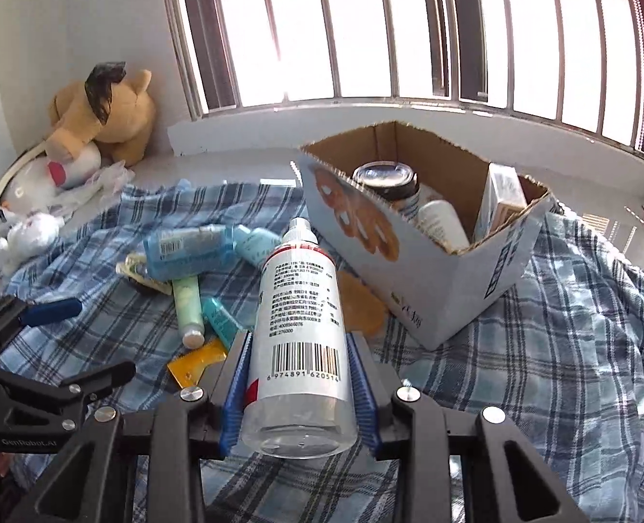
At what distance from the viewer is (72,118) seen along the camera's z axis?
464 mm

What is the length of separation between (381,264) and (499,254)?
88 millimetres

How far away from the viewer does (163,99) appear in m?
0.642

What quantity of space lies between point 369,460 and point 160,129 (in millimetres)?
911

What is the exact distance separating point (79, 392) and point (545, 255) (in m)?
0.405

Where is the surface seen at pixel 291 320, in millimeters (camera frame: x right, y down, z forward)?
(-11, 21, 103)

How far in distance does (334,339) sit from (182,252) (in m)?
0.200

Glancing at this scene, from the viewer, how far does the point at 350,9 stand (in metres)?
0.415

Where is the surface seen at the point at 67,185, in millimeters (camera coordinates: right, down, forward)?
(-678, -208, 559)

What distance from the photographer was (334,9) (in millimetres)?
422

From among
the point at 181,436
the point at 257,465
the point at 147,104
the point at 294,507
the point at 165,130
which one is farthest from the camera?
the point at 165,130

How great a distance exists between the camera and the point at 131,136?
2.141ft

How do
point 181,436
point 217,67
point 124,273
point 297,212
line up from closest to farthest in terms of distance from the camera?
point 181,436 → point 124,273 → point 297,212 → point 217,67

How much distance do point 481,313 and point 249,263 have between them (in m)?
0.224

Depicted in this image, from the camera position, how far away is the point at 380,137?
0.322m

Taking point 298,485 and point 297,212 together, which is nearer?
point 298,485

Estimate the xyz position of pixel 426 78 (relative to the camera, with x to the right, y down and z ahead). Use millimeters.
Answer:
(241, -403, 538)

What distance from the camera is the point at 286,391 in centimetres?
8.1

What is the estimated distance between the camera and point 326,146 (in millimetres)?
297

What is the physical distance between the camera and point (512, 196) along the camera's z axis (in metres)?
0.170

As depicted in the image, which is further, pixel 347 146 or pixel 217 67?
pixel 217 67

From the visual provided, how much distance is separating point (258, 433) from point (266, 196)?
350 millimetres

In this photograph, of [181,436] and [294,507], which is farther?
[294,507]
